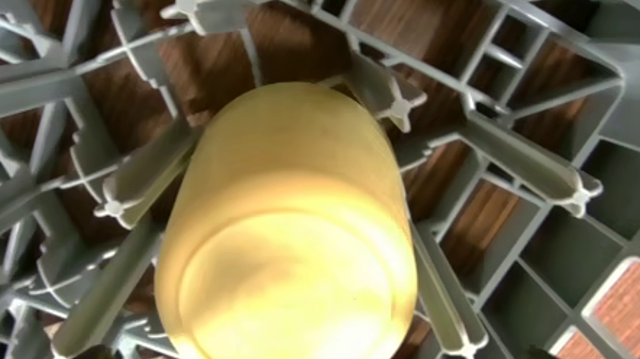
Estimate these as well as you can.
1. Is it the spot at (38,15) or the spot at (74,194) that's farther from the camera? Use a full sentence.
When the spot at (38,15) and the spot at (74,194) are compared by camera distance, the farther is the spot at (74,194).
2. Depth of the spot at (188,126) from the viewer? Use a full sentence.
In this image, the depth of the spot at (188,126) is roughly 0.183m.
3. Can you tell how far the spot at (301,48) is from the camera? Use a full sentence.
Seen from the camera, the spot at (301,48) lies at a depth of 0.193m.
